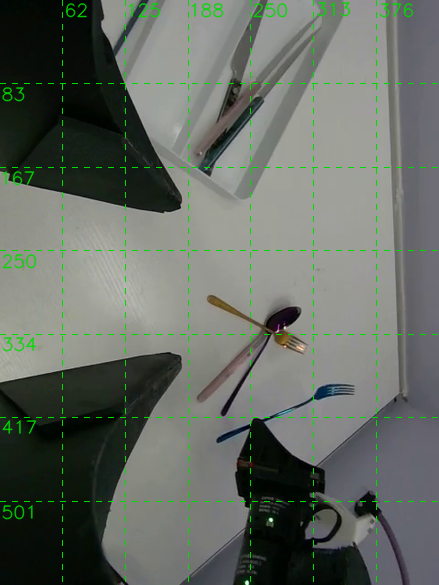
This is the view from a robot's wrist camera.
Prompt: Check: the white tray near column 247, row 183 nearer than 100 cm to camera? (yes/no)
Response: yes

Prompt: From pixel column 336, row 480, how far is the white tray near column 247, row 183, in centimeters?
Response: 70.6

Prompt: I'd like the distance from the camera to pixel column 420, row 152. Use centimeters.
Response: 59.3

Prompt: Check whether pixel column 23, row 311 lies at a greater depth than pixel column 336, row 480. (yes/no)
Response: no

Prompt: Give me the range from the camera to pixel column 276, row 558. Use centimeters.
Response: 33.0

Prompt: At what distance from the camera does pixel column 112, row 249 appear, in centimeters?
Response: 40.3

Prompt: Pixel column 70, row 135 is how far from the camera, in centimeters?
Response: 8.1

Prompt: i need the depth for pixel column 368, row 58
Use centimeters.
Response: 50.4

